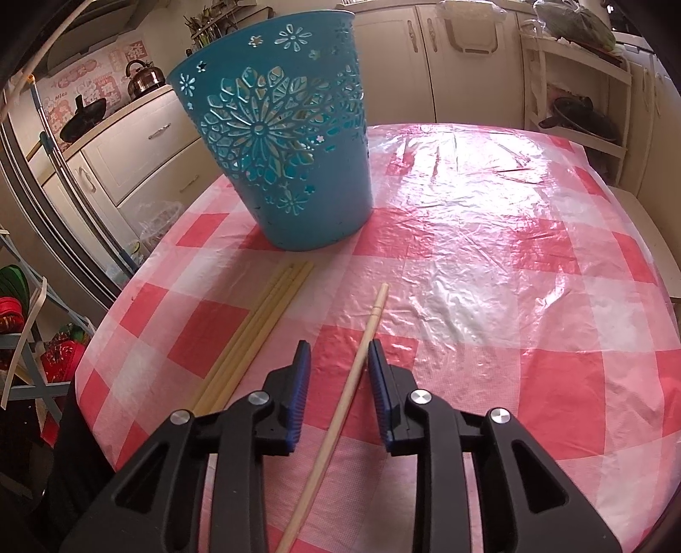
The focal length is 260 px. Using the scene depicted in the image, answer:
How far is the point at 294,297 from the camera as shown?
169 millimetres

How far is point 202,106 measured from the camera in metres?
0.106

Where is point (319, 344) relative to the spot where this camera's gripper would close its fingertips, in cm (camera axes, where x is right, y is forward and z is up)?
(-1.4, 1.3, 0.3)

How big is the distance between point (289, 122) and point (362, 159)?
64mm

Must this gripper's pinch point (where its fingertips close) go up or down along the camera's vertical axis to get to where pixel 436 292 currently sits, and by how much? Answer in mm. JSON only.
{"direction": "up", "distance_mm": 32}

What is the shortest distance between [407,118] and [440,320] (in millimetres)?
1059

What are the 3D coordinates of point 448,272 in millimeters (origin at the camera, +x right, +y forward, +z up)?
(66, 153, 7)

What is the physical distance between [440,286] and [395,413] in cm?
9.3

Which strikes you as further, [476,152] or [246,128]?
[476,152]

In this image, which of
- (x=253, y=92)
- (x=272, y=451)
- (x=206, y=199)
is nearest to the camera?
(x=272, y=451)

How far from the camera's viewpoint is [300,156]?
0.137 m

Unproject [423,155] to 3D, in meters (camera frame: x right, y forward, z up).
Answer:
(0.091, 0.256, 0.144)

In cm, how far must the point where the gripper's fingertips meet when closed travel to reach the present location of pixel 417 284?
6.2

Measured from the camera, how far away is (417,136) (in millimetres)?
294

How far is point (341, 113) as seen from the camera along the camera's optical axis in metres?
0.129

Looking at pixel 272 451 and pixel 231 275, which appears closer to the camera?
pixel 272 451

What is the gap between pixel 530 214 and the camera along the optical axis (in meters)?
0.165

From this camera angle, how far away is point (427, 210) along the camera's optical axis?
0.642ft

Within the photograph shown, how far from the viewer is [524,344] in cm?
10.9

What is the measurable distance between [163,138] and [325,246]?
1272 mm

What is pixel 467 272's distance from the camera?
5.87 inches

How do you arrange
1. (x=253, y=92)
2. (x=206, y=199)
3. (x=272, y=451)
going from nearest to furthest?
(x=272, y=451) < (x=253, y=92) < (x=206, y=199)

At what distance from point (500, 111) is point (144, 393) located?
3.898 feet

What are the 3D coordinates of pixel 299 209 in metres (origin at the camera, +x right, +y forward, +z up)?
(-0.028, 0.167, 0.050)

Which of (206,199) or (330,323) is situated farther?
(206,199)

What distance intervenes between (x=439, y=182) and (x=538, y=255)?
0.114 meters

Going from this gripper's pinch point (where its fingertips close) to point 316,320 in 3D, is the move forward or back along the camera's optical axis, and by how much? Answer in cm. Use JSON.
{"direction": "forward", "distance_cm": 2.4}
